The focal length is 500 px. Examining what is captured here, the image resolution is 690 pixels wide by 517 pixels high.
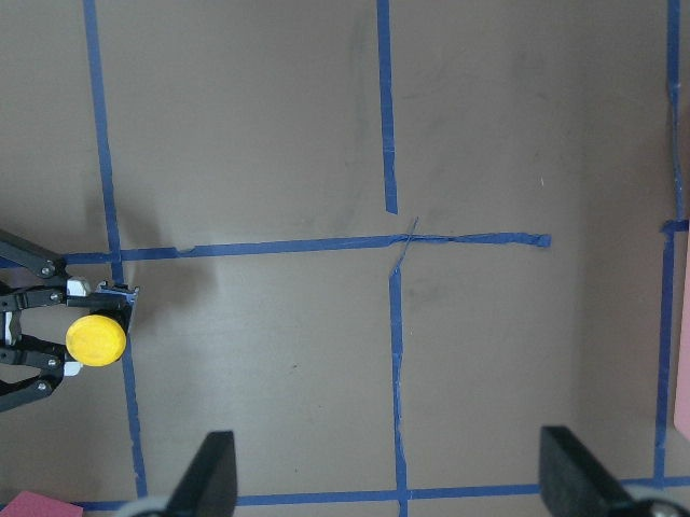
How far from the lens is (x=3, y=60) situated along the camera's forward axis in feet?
1.363

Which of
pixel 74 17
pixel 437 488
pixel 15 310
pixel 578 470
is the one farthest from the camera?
pixel 437 488

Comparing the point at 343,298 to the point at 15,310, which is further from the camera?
the point at 343,298

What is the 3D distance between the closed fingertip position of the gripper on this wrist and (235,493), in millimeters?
48

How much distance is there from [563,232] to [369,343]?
192 mm

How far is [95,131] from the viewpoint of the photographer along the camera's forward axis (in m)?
0.422

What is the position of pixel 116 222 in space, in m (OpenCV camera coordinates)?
(-0.198, -0.033, 0.432)

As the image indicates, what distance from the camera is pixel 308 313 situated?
440 millimetres

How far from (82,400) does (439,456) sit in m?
0.329

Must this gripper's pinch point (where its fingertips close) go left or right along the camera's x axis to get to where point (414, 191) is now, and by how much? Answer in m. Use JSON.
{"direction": "right", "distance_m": 0.045}

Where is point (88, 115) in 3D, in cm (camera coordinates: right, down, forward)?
(-21.7, -12.2, 42.0)

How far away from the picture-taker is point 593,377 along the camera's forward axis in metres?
0.442

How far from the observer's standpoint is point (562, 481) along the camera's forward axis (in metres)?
0.130

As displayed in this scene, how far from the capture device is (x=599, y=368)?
0.441 meters

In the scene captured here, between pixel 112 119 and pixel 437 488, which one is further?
pixel 437 488

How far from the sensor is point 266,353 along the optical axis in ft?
1.460

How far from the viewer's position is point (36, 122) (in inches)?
16.60

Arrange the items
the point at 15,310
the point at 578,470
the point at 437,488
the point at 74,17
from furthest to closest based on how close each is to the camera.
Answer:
the point at 437,488 → the point at 74,17 → the point at 15,310 → the point at 578,470

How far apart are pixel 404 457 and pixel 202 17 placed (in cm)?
41.7

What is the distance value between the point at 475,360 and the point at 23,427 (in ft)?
1.374

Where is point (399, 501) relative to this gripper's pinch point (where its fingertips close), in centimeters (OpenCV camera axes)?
(3.7, 16.4, 30.0)

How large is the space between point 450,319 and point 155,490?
0.315m

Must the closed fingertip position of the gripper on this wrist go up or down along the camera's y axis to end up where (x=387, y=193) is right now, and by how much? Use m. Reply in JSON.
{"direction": "up", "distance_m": 0.115}

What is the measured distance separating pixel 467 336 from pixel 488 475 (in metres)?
0.133

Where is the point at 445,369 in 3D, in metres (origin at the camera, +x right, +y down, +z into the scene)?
(0.088, 0.097, 0.444)

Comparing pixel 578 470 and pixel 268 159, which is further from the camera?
pixel 268 159

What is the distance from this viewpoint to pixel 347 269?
0.434 metres
